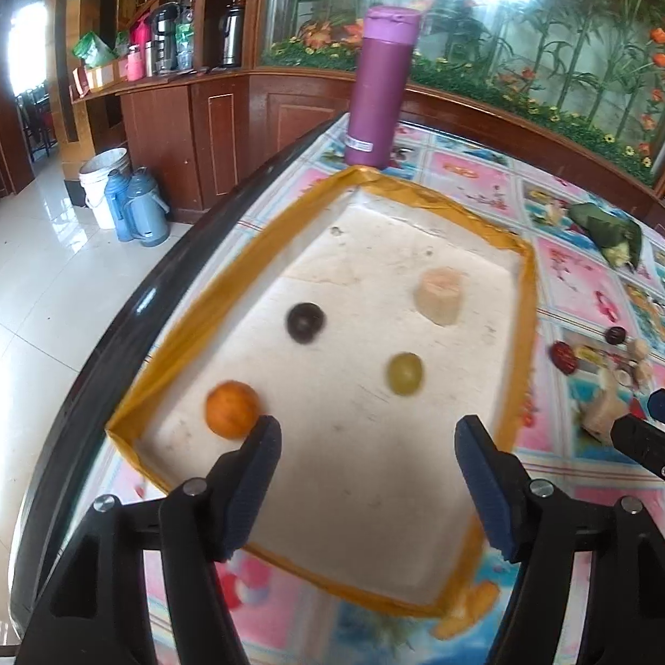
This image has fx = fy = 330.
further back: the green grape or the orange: green grape
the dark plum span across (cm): 2.5
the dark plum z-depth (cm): 20.6
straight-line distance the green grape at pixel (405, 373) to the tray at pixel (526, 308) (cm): 11.3
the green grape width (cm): 2.4
